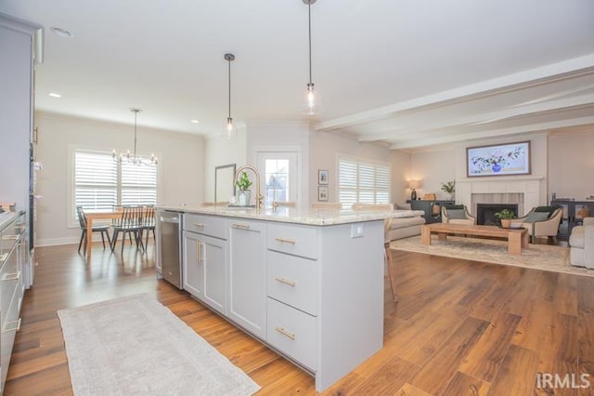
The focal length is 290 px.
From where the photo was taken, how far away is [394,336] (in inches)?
80.8

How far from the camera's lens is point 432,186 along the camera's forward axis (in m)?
9.30

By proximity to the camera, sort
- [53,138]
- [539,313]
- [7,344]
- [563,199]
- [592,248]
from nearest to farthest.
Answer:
[7,344] → [539,313] → [592,248] → [53,138] → [563,199]

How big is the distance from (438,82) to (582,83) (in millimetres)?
1912

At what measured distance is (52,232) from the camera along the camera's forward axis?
568 centimetres

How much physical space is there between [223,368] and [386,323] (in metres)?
1.27

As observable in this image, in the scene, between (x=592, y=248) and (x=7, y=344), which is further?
(x=592, y=248)

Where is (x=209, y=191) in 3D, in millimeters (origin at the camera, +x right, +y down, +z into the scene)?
(-2263, -156, 7531)

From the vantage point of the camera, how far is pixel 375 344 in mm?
1845

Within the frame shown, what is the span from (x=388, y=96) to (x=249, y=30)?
2.60 m

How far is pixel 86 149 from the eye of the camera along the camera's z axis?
603 centimetres

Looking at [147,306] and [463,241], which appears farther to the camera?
[463,241]

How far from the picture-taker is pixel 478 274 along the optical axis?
362 centimetres

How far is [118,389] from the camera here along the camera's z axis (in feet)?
4.85

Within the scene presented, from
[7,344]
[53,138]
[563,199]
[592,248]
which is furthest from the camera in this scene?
[563,199]

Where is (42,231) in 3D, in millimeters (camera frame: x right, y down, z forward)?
(-4849, 627, 5555)

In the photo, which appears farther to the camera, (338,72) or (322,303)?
(338,72)

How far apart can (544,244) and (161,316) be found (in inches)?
272

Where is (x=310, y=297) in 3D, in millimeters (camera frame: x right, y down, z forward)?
(70, 517, 1525)

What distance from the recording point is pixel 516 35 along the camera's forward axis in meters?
2.84

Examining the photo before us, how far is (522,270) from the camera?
3.79 metres

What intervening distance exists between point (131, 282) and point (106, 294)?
1.33 feet

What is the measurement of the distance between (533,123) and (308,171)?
4.82m
